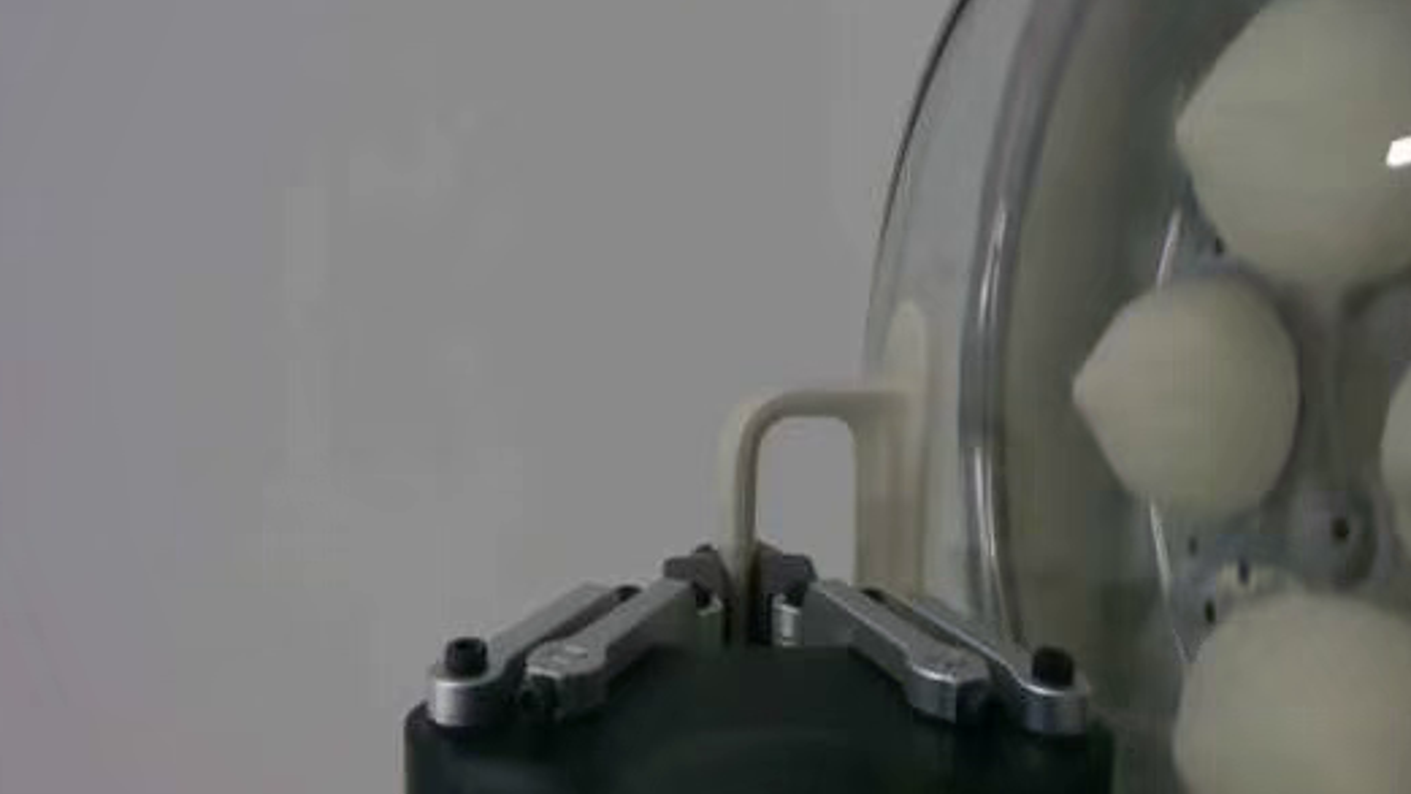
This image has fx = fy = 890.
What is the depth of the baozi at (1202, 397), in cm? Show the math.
Physical span: about 6.0 cm
Edge pixels: (1104, 452), (1293, 347)
Apparent span = sqrt((1293 - 1104)^2 + (452 - 347)^2) = 216 px
Depth = focal length * physical span / apparent span = 890 * 6.0 / 216 = 24.7 cm
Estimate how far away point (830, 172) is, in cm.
52.7
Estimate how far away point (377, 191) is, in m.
0.53
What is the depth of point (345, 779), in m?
0.54
